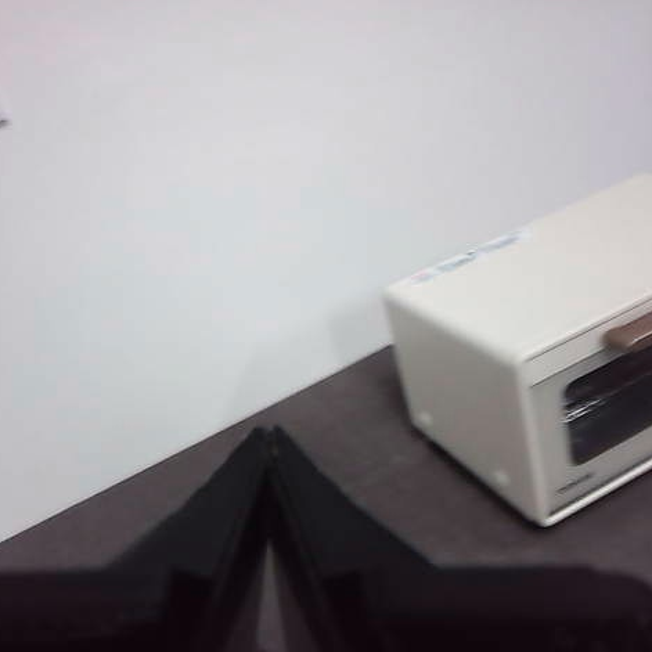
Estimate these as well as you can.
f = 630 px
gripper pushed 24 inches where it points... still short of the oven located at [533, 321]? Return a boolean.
false
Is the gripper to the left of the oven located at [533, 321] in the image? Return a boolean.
true
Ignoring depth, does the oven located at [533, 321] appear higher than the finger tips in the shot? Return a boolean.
true
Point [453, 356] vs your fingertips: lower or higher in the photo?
higher
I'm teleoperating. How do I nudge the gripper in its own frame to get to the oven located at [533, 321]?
8.4 inches to the right; 4.2 inches down; 14.6 inches forward
